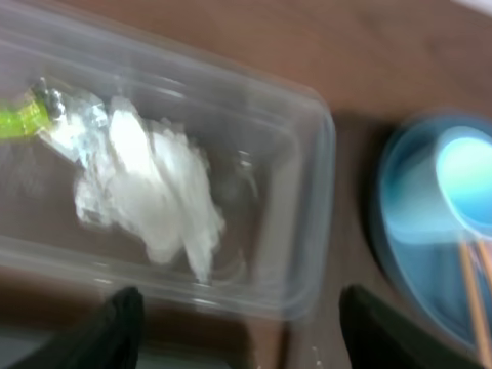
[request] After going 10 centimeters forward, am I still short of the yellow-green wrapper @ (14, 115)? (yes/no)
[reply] Yes
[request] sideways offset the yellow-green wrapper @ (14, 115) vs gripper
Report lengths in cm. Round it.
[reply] 15 to the left
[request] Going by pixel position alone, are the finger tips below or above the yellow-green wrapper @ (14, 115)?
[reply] Below
